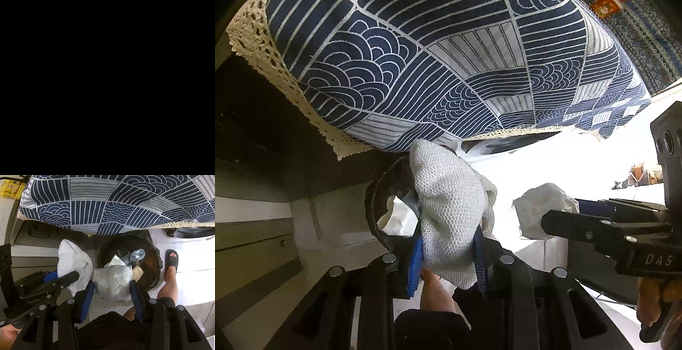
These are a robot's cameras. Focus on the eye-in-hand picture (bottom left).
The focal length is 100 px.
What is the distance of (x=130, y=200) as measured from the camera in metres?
0.169

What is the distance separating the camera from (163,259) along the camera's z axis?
74.6 centimetres

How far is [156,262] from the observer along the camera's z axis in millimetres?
322

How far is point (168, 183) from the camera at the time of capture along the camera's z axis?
0.279 feet

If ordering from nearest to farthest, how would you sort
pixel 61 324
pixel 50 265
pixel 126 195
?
1. pixel 61 324
2. pixel 126 195
3. pixel 50 265

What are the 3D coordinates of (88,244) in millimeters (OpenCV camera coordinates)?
(-213, -192, 1064)

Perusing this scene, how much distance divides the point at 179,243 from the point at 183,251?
0.233ft

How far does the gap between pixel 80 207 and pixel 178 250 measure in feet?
2.699

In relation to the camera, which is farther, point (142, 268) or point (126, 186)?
point (142, 268)

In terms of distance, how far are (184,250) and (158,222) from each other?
0.643 m

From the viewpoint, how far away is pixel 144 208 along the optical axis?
0.646ft

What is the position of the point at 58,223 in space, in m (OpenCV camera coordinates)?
(-0.118, -0.092, 0.201)

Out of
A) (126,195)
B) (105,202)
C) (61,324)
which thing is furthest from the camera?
(105,202)

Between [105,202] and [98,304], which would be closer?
[105,202]

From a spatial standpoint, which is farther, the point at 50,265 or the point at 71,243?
the point at 50,265

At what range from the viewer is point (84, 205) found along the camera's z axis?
17.6cm

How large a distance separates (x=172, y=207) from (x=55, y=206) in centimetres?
25.5

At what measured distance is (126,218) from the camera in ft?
0.778

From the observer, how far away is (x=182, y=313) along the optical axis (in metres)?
0.054

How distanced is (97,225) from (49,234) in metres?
0.274

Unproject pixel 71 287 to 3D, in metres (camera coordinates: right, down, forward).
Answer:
(-0.068, 0.047, 0.171)

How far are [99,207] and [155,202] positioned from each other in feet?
0.401

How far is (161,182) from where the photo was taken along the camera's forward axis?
0.088 metres
